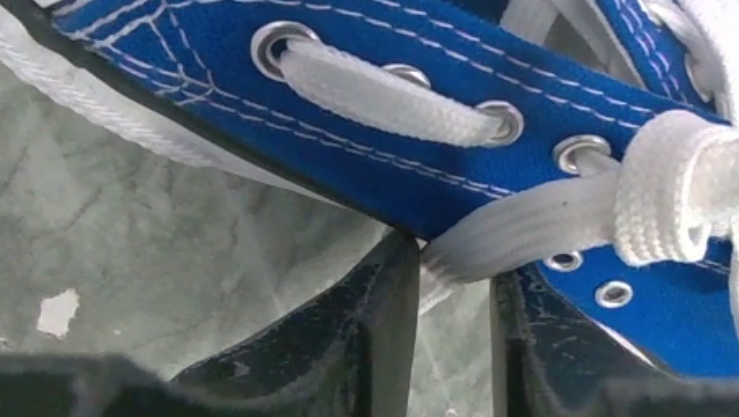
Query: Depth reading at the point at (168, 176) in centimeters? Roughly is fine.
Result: 14 cm
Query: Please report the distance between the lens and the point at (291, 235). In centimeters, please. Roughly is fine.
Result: 15 cm
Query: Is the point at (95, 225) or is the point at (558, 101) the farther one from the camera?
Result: the point at (95, 225)
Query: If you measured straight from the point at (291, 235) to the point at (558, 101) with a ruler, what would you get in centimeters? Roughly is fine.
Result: 7 cm
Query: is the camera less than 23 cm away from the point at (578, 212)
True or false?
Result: true
